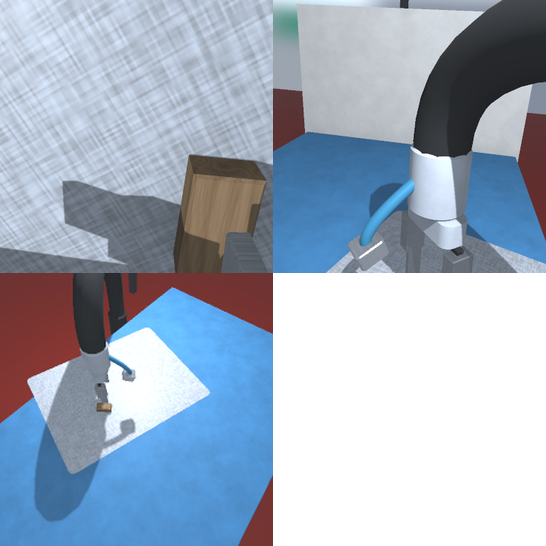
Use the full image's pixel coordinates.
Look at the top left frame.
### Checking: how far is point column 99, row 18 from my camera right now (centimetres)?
13.6

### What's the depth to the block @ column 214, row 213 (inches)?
5.6

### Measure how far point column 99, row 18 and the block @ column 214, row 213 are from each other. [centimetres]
8.8

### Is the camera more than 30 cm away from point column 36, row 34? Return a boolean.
False

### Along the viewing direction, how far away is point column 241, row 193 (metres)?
0.137

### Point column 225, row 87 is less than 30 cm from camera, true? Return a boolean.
True

